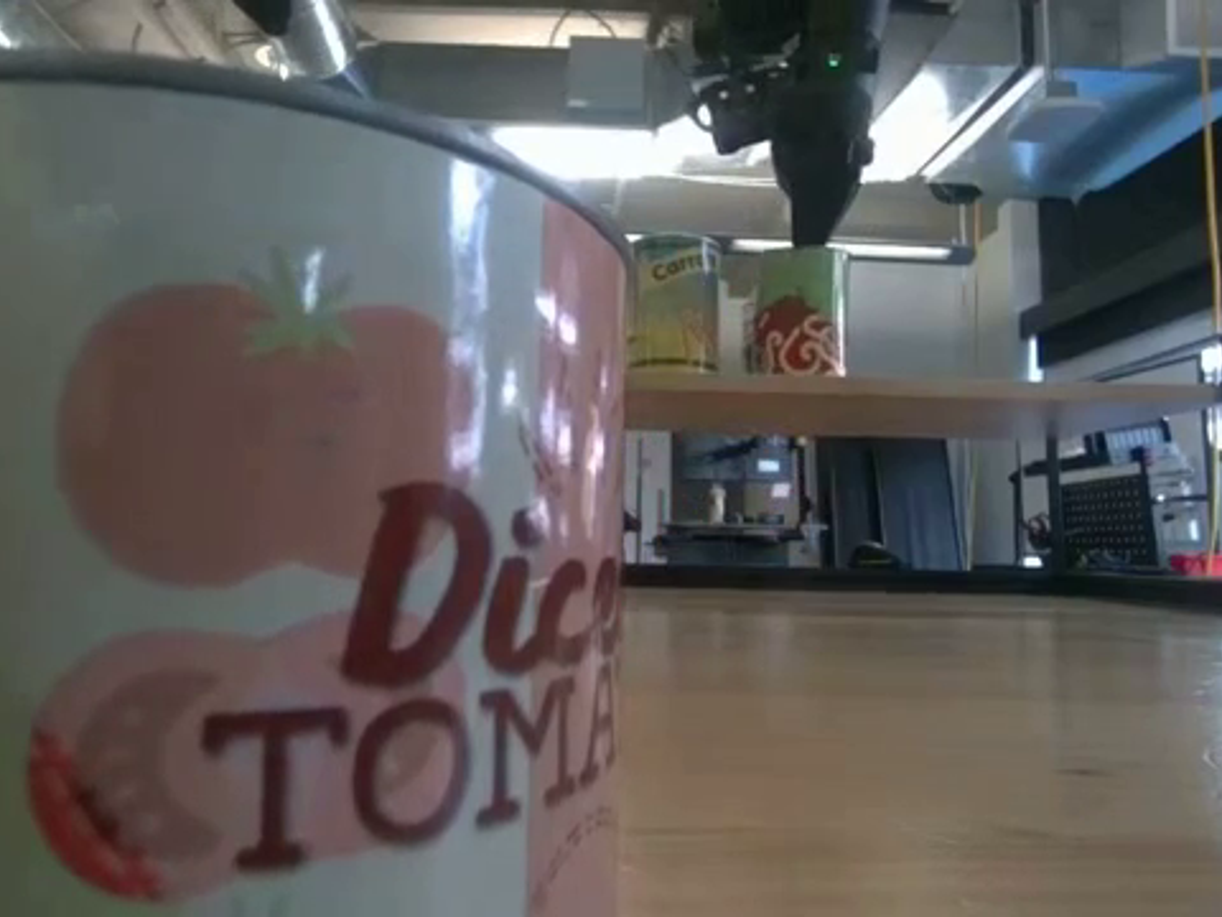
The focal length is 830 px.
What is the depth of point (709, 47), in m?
0.62
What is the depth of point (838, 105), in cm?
49.0
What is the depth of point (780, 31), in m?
0.60
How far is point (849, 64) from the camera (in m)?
0.55
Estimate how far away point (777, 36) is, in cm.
60.1
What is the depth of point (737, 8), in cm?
58.5
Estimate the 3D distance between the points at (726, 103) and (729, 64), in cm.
2.5
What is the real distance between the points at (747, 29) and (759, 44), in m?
0.01
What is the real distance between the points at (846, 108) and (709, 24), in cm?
16.7
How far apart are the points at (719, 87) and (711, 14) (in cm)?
7.8
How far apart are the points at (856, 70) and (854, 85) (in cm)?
7.8
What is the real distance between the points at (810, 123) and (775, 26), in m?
0.14
